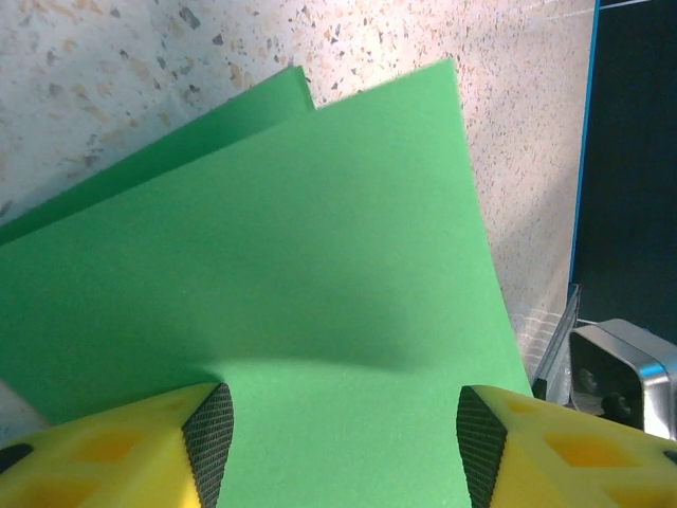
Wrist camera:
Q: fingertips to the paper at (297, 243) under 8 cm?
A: Yes
